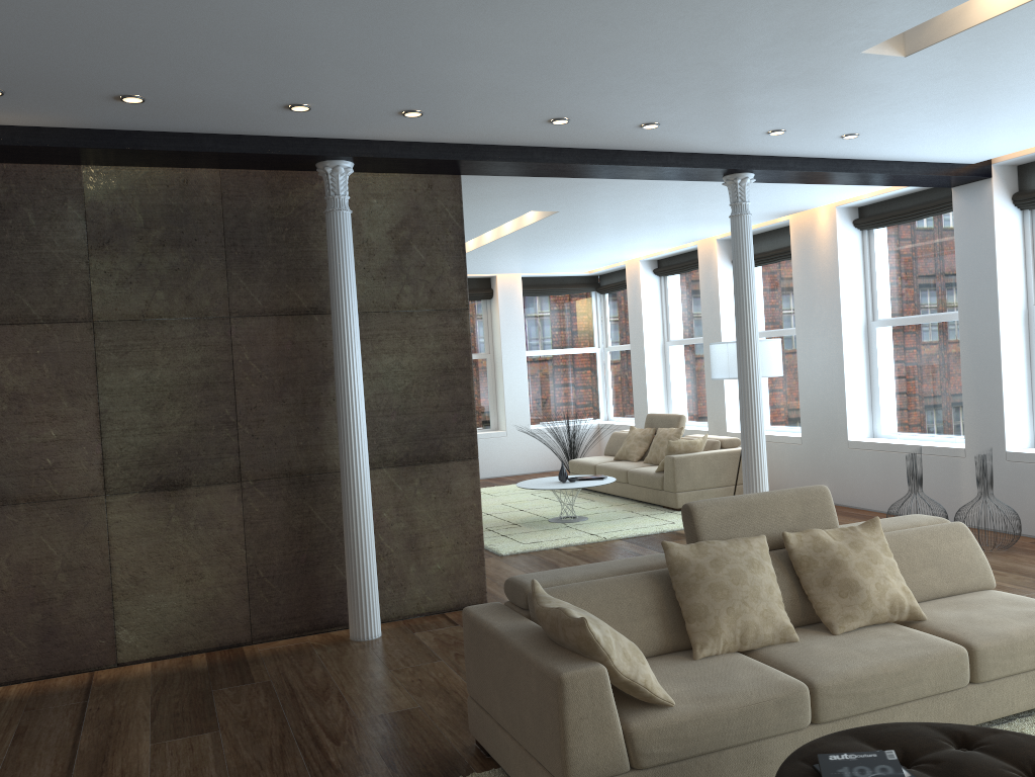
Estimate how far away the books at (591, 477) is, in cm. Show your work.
Edge pixels: (571, 478), (607, 478)
Actual size ≈ 37.9 cm
Apparent size = 607 − 571 = 36 px
Focal length ≈ 900 px
Depth = focal length × actual size ÷ apparent size = 900 × 37.9 ÷ 36 = 947.5 cm
